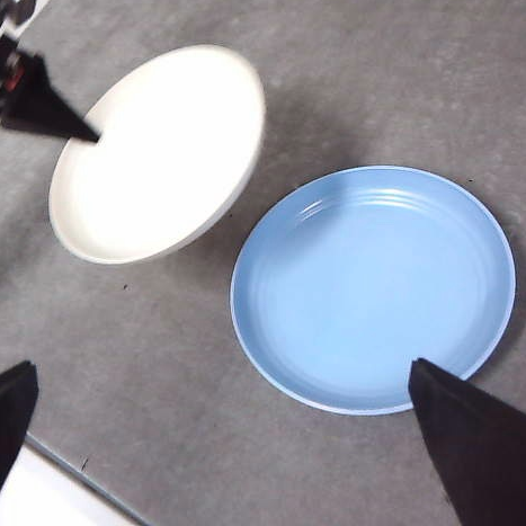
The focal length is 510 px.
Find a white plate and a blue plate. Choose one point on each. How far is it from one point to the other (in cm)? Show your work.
White plate: at (158, 154), depth ≈ 40.8 cm
Blue plate: at (372, 285), depth ≈ 38.4 cm
Difference in the image plane ≈ 19.5 cm
Depth difference = 40.8 − 38.4 = 2.4 cm
Total distance = √(difference in the image plane² + depth difference²) = √(19.5² + 2.4²) = 19.6 cm
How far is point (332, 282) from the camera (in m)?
0.397
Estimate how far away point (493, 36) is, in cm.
45.8
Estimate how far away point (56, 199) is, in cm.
41.4
